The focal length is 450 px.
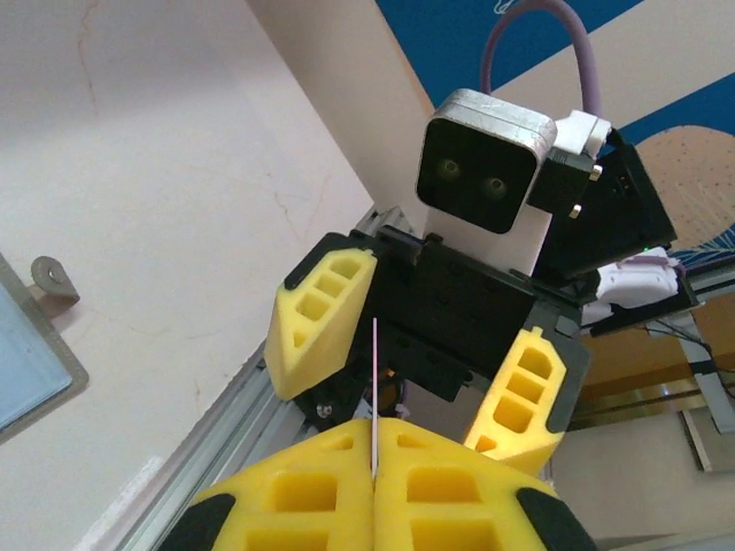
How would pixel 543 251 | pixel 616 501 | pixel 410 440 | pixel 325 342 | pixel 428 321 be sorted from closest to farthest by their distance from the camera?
pixel 410 440
pixel 325 342
pixel 428 321
pixel 543 251
pixel 616 501

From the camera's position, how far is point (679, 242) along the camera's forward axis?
0.599 meters

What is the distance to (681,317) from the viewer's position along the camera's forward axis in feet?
2.075

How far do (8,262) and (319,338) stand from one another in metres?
0.207

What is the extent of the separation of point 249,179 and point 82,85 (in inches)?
6.13

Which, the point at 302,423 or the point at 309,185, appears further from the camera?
the point at 309,185

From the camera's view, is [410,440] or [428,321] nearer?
[410,440]

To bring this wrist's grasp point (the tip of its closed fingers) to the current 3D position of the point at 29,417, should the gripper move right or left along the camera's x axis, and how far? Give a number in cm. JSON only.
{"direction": "left", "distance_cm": 17.4}

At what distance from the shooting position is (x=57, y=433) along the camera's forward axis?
238 millimetres

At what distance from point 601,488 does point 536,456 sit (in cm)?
242.7

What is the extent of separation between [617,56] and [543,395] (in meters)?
0.538

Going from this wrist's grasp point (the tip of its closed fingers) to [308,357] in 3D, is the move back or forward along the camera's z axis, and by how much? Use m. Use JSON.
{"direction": "forward", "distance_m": 0.063}

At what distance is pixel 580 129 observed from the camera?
0.156 meters

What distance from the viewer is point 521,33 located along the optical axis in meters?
0.559

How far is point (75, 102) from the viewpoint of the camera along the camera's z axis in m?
0.319

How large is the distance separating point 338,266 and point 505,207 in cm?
6.8

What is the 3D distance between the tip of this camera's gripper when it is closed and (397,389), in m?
0.417

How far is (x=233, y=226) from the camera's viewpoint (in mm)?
403

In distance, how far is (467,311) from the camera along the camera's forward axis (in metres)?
0.193

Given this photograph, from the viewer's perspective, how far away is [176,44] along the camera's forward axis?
43.1 cm

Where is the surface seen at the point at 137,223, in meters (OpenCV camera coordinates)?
(-0.167, -0.037, 0.325)

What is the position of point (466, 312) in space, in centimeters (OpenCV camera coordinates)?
(4.2, 1.6, 19.4)

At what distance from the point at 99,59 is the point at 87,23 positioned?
0.032 m

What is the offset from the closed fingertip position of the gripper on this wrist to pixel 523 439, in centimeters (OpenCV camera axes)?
(4.4, 1.4, 4.0)

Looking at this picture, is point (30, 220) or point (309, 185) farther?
point (309, 185)

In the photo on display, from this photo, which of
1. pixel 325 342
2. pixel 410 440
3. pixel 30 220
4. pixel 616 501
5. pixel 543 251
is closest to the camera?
pixel 410 440

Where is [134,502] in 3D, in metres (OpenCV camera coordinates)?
(-0.133, 0.130, 0.255)
